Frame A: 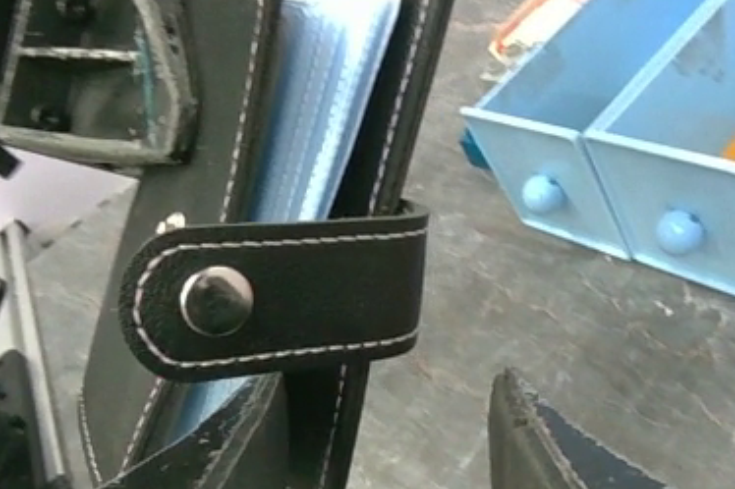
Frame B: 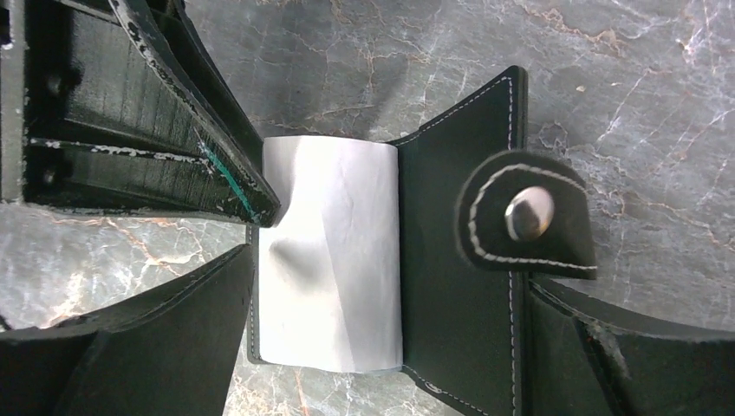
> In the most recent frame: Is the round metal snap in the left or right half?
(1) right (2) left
(1) right
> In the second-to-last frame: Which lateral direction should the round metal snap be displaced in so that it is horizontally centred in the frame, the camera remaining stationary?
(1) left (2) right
(2) right
